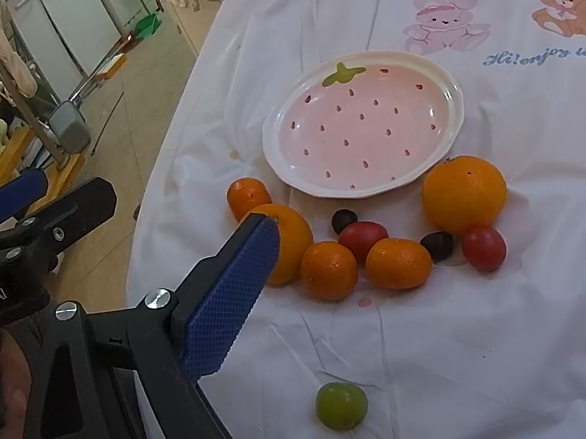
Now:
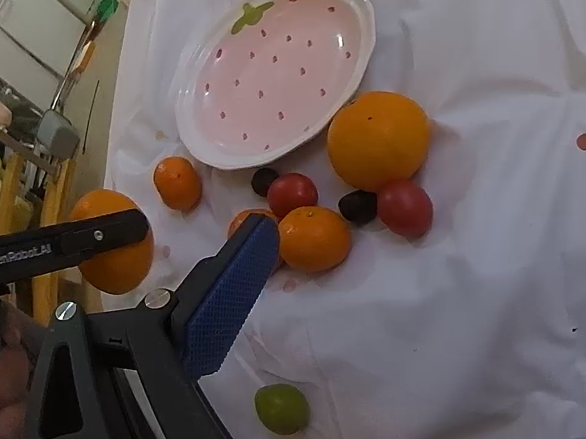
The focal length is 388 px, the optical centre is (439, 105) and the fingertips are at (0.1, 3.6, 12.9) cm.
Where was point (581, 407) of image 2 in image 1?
out of view
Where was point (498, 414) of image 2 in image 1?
[547, 416]
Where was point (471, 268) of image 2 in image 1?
[537, 296]
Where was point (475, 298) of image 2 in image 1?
[540, 319]
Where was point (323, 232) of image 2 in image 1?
[411, 257]
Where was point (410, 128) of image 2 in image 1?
[497, 187]
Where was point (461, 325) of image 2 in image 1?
[526, 339]
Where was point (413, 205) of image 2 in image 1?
[493, 244]
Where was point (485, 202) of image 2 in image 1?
[548, 250]
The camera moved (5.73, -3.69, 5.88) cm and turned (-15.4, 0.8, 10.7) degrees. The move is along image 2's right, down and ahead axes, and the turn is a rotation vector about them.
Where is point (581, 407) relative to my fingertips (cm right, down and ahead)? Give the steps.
Match in image 1: out of view, so can't triangulate
Depth by eye ≈ 13.7 cm
Right of the camera ≈ 6.9 cm
Down from the camera ≈ 14.8 cm
From the fingertips = (right, down, depth) − fingertips = (6.9, 14.8, 13.7) − (0.1, 3.6, 12.9) = (6.8, 11.2, 0.8) cm
Would the fingertips close on that exact spot? no
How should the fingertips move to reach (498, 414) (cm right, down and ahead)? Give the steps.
Match in image 1: (547, 416)
Lens distortion: significant, but it mostly cancels in the depth
Corrected for the turn = (547, 416) rotated by (15.4, -0.8, -10.7) degrees = (565, 252)
Shift in y = 252 − 414 = -162 px
Pixels from centre = 252 − 105 = 147 px
Depth = (focal length × move down − pixels from centre × move ahead) ÷ shift = (388 × (-3.69) − 147 × 5.88) ÷ (-162) = (-1431.72 − 864.36) ÷ (-162) = -2296.08 ÷ (-162) = 14.2 cm
Right of the camera ≈ 2.8 cm
Down from the camera ≈ 15.0 cm
From the fingertips = (right, down, depth) − fingertips = (2.8, 15.0, 14.2) − (0.1, 3.6, 12.9) = (2.7, 11.4, 1.3) cm
Would the fingertips close on that exact spot? no
